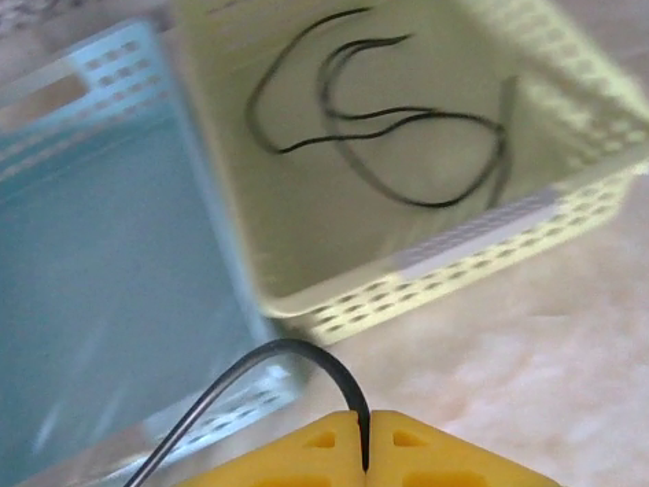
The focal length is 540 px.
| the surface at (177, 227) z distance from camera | 391 millimetres |
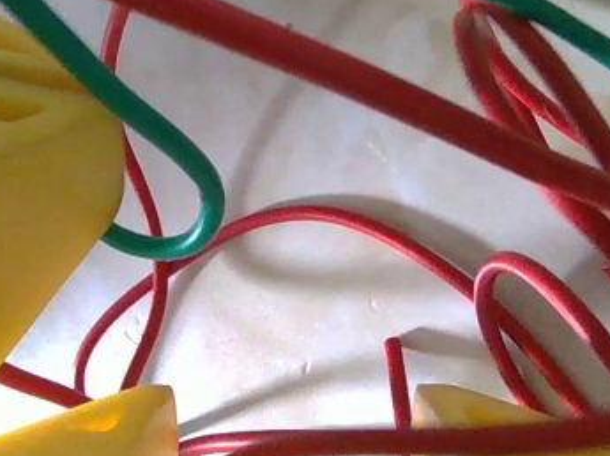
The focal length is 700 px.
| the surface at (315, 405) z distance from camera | 150 millimetres |
